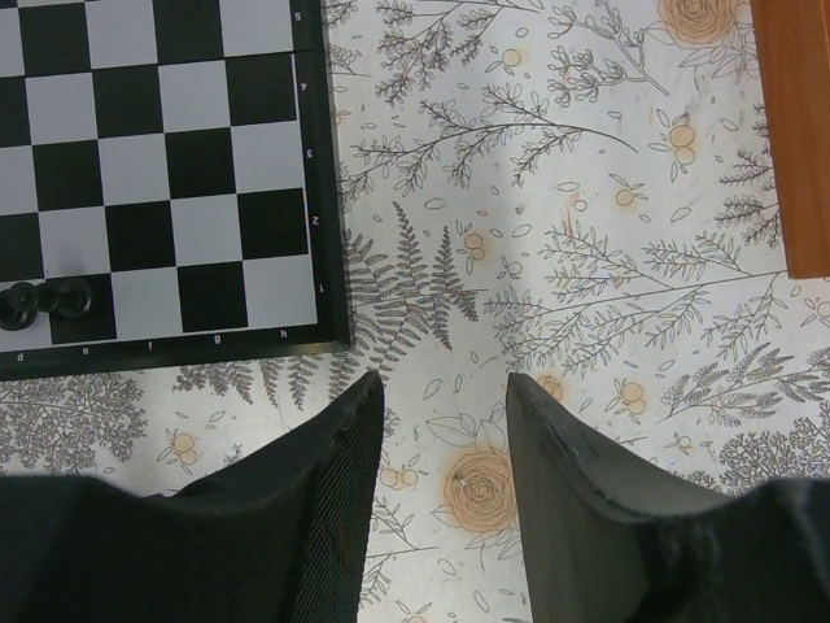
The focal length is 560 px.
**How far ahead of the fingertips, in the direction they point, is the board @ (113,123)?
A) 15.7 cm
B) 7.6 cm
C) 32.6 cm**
A

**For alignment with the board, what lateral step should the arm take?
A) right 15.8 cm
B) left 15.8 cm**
B

